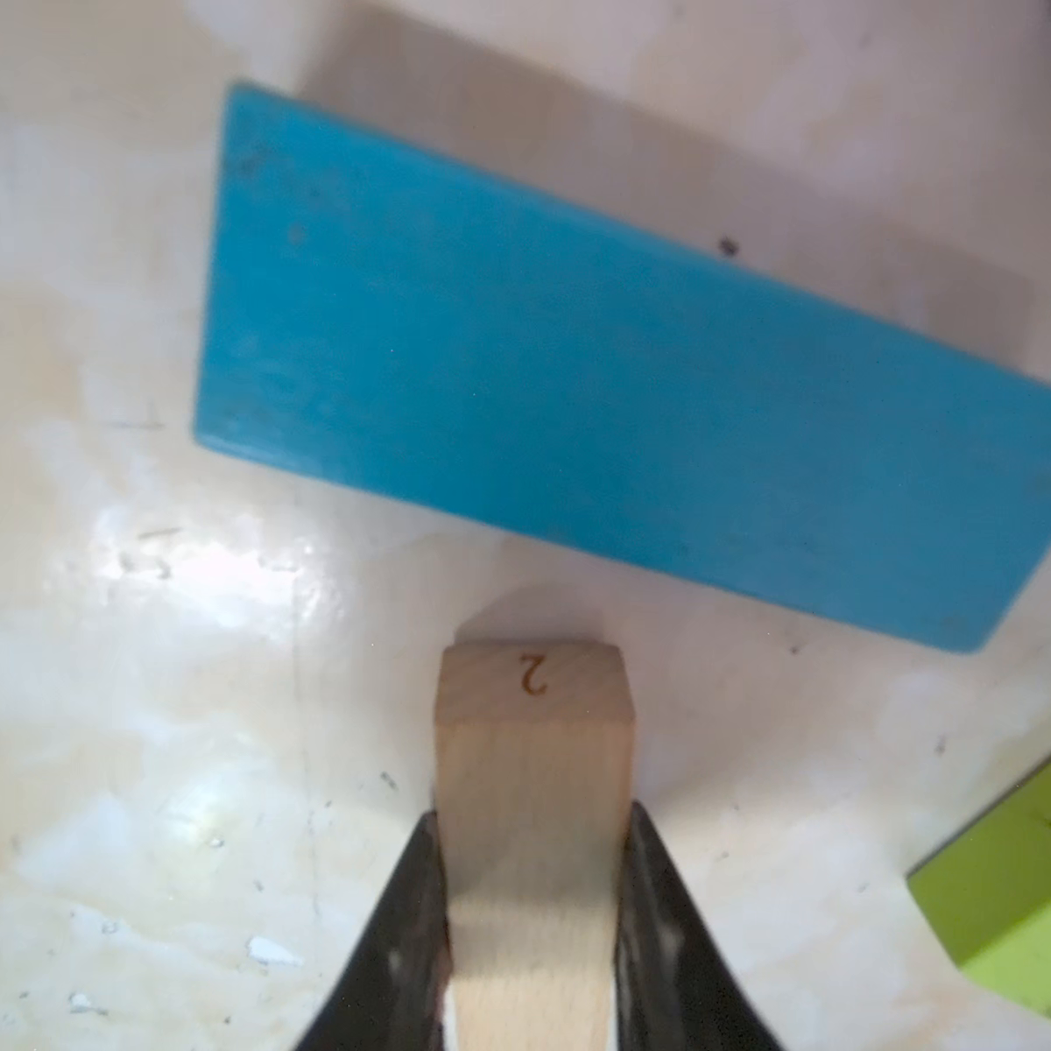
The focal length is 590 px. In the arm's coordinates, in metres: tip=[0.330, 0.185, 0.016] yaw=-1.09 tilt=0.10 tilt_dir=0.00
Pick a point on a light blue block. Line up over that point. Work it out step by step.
Light blue block: pixel (473, 352)
Where the gripper would land: (531, 845)
Error right in the picture ≈ -0.007 m
Error up in the picture ≈ 0.075 m
Picture right, in the arm's axes = (cos(yaw), sin(yaw)) = (cos(-1.09), sin(-1.09)) = (0.462, -0.887)
Picture up, in the arm's axes = (-sin(yaw), cos(yaw)) = (0.887, 0.462)
Move = error right × picture right + error up × picture up = -0.007 × (0.462, -0.887) + 0.075 × (0.887, 0.462) = (0.063, 0.041) m
Goal = tip + move = (0.330, 0.185) + (0.063, 0.041) = (0.393, 0.226) m
Distance to move = √(0.063² + 0.041²) = 0.075 m
Lined up before the move (within 0.02 m)? 0.075 ≥ 0.02, so no
